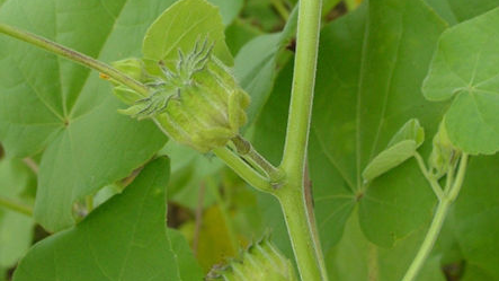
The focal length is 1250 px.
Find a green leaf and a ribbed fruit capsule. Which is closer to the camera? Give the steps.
Green leaf: at (372, 114), depth ≈ 36.5 cm
Ribbed fruit capsule: at (195, 101), depth ≈ 26.8 cm
Comparison: 26.8 < 36.5
Answer: ribbed fruit capsule
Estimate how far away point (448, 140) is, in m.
0.313
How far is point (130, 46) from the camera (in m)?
0.342
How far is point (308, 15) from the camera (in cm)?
28.9
